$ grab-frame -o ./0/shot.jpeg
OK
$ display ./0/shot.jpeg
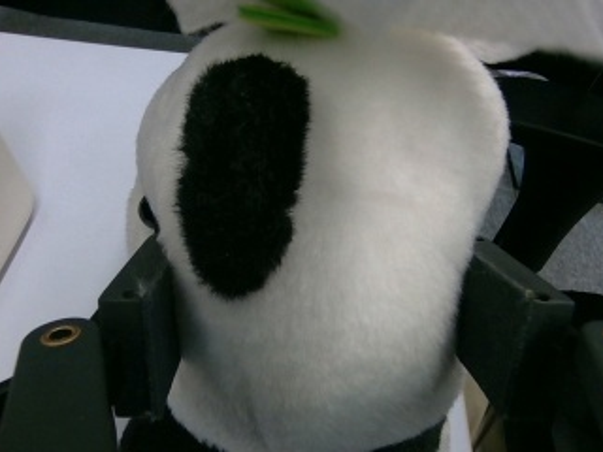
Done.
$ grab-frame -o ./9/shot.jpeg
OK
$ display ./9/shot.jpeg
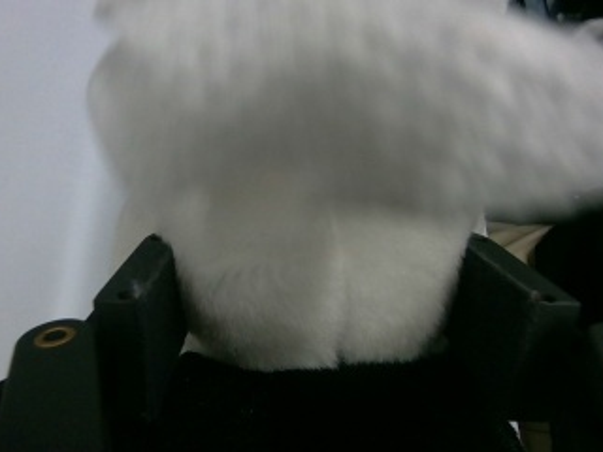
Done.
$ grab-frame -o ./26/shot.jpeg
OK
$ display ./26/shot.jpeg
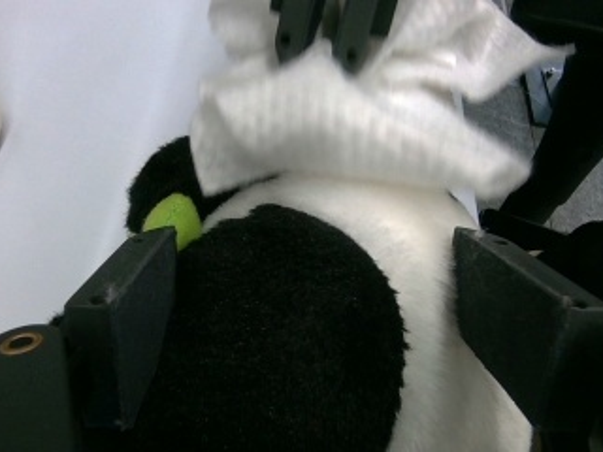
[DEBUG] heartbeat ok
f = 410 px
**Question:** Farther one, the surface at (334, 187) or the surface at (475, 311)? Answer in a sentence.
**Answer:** Of the surface at (334, 187) and the surface at (475, 311), the one farther from the camera is the surface at (334, 187).

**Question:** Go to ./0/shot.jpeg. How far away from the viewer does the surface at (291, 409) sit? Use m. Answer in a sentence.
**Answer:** The surface at (291, 409) has a depth from the camera of 0.078 m.

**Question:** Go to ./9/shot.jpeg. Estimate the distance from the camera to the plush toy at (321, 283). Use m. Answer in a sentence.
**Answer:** The camera is separated from the plush toy at (321, 283) by 0.080 m.

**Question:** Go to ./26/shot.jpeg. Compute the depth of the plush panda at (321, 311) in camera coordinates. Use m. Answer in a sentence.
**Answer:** The camera sees the plush panda at (321, 311) at a depth of 0.102 m.

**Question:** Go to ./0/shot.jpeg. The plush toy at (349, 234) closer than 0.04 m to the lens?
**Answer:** Nope.

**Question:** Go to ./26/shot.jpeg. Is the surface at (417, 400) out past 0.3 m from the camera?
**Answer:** Nope.

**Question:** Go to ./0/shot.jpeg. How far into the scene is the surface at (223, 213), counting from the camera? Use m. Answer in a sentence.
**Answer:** Looking through the camera, the surface at (223, 213) is about 0.078 m away.

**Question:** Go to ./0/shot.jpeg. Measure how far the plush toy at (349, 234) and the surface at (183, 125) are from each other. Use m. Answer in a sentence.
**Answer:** Measured in 3D, the distance from the plush toy at (349, 234) to the surface at (183, 125) is 0.041 m.

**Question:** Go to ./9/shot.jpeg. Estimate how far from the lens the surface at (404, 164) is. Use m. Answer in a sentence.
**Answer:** Relative to the camera, the surface at (404, 164) sits at a depth of 0.080 m.

